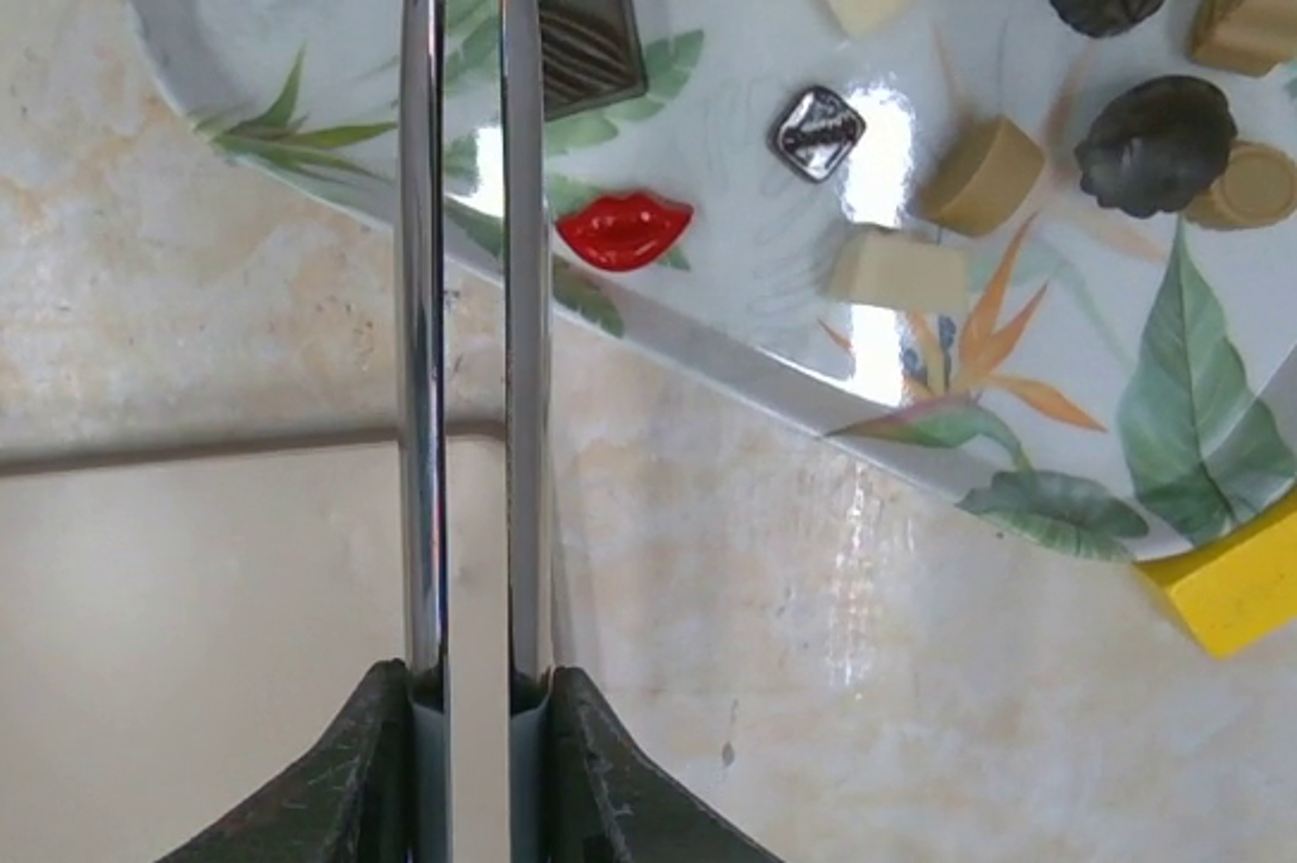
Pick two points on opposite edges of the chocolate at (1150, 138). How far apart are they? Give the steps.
True size ≈ 2.8 cm
Opposite edges: (1112, 100), (1203, 191)
Apparent size = √((1203 - 1112)² + (191 - 100)²) = 129 px
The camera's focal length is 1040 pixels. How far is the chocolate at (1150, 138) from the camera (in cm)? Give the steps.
Distance from the camera = focal length × true size / apparent size = 1040 × 2.8 / 129 = 22.6 cm
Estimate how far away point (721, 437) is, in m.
0.277
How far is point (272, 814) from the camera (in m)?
0.089
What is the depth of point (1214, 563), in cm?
24.8
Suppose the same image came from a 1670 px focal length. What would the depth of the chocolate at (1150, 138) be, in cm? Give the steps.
Distance from the camera = focal length × true size / apparent size = 1670 × 2.8 / 129 = 36.2 cm
